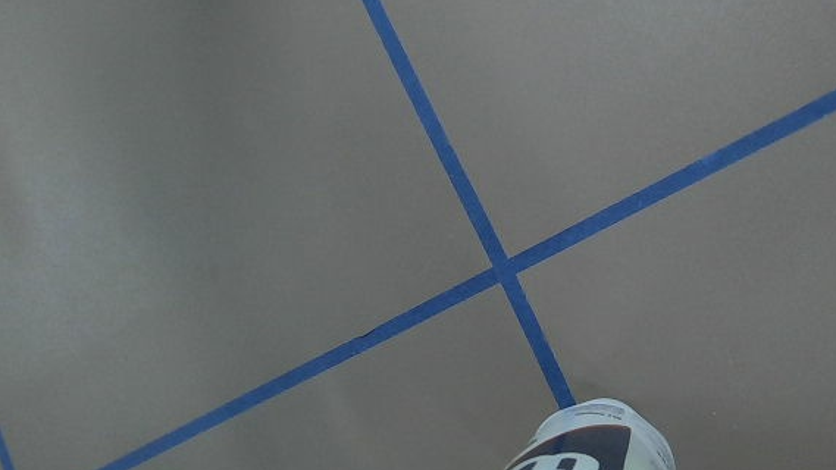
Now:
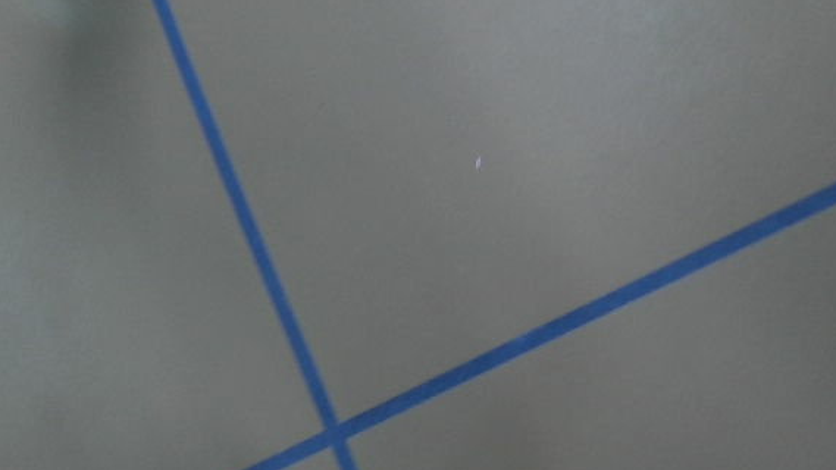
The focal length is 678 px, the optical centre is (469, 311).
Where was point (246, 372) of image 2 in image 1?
[408, 212]
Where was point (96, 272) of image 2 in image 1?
[246, 121]
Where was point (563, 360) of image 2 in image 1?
[753, 179]
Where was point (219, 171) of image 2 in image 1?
[371, 6]
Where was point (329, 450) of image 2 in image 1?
[499, 285]
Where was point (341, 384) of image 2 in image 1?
[510, 218]
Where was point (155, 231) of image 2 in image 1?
[306, 74]
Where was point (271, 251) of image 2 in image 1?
[430, 87]
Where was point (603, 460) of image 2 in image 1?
[798, 280]
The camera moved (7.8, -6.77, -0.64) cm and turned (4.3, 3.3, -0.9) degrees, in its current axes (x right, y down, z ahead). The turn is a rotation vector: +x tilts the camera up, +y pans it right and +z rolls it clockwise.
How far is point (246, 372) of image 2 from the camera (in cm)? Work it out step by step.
Match in image 1: (408, 212)
Lens distortion: small
With the camera's turn undone = (408, 212) rotated by (-4.3, -3.3, 0.9) degrees = (370, 262)
Parallax in x = 370 - 246 = 124 px
Pixels from centre = 370 - 469 = -99 px
Depth = (focal length * move right - pixels from centre * move ahead) / parallax = (678 * 7.8 - (-99) * (-0.64)) / 124 = (5288.4 - 63.36) / 124 = 5225.04 / 124 = 42.1 cm
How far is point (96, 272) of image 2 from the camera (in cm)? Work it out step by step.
Match in image 1: (246, 121)
Lens distortion: small
With the camera's turn undone = (246, 121) rotated by (-4.3, -3.3, 0.9) degrees = (209, 168)
Parallax in x = 209 - 96 = 113 px
Pixels from centre = 209 - 469 = -260 px
Depth = (focal length * move right - pixels from centre * move ahead) / parallax = (678 * 7.8 - (-260) * (-0.64)) / 113 = (5288.4 - 166.4) / 113 = 5122 / 113 = 45.3 cm
